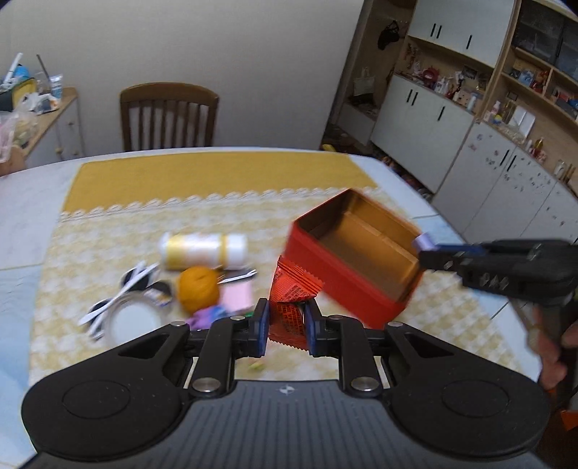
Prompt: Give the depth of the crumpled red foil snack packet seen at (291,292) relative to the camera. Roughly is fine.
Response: around 5 inches

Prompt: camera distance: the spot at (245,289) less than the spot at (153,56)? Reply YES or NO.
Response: YES

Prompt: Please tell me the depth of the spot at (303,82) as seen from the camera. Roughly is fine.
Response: around 46 inches

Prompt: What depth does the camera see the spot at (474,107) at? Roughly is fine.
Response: around 62 inches

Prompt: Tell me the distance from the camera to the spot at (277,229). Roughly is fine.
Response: around 17 inches

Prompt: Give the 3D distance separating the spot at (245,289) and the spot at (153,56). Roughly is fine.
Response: around 42 inches

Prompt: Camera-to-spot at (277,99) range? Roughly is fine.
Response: around 47 inches

